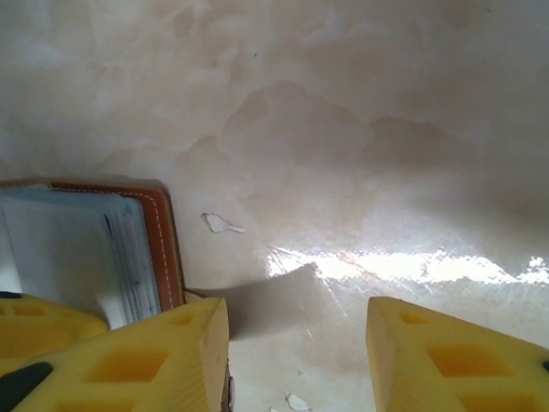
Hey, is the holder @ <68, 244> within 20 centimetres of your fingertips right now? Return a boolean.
True

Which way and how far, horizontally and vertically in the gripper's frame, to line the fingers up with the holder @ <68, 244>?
Left by 8.7 centimetres, down by 2.8 centimetres

